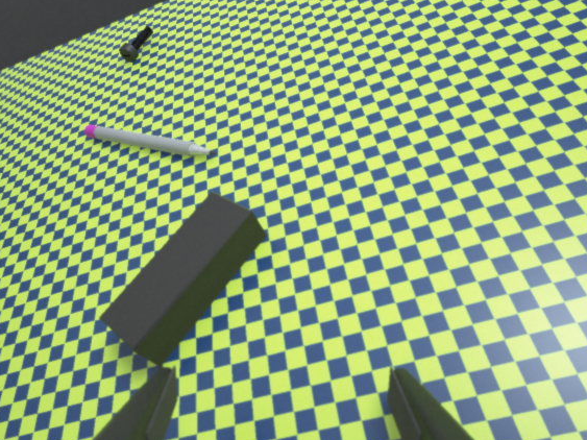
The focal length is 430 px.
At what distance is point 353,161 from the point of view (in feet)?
0.779

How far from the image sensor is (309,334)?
0.187 m

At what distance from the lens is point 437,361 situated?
16.6 cm

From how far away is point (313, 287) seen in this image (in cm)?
20.0

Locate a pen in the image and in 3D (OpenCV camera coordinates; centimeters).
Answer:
(147, 141), at (-9.9, -5.3, 29.1)

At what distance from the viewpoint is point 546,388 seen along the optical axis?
0.495ft

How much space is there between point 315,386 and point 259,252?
0.241 ft

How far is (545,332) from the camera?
161mm

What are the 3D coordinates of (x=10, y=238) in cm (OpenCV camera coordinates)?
(-19.2, 1.2, 28.9)

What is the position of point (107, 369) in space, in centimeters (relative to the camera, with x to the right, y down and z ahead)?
(-9.0, 7.3, 20.6)

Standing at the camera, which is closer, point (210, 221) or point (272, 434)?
point (272, 434)

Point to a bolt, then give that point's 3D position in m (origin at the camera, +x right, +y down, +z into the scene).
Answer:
[133, 48], at (-0.138, -0.148, 0.373)

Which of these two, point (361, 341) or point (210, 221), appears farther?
point (210, 221)

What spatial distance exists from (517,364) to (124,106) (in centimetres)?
31.7

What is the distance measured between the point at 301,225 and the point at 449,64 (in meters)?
0.134

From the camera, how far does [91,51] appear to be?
1.384 feet

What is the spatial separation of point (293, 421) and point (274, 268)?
0.233 feet

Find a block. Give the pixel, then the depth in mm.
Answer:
(184, 277), 195 mm

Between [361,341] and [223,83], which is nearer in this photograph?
[361,341]

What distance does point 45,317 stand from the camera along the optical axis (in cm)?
23.8
